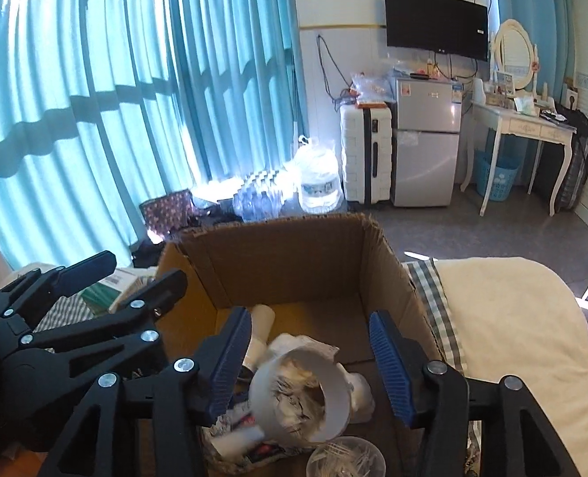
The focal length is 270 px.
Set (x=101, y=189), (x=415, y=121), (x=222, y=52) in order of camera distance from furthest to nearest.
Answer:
(x=222, y=52), (x=415, y=121), (x=101, y=189)

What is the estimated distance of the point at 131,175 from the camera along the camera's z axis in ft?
4.661

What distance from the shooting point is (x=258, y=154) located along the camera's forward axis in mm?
2031

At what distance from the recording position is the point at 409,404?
0.207ft

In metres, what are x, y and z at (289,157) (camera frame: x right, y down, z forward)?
(-0.038, -0.616, 2.017)

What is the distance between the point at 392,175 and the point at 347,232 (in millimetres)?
1416

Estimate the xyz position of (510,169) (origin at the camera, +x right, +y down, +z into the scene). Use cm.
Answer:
(147.6, -48.6, 140.3)

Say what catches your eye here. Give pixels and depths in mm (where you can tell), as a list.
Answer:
- cream blanket [511, 331]: 277 mm
- open cardboard box [285, 255]: 316 mm
- white tape roll [301, 393]

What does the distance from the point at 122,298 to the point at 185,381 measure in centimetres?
34.8

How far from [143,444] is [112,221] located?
4.503 ft

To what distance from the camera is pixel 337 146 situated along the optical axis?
1.672m

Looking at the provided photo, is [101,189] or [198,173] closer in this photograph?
[101,189]

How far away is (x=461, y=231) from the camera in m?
1.395

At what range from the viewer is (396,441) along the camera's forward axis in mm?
212

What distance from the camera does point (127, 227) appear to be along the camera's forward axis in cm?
138.2

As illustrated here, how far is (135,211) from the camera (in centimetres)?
144.6

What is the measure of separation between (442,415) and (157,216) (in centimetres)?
181.9

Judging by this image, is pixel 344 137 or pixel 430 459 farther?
pixel 344 137
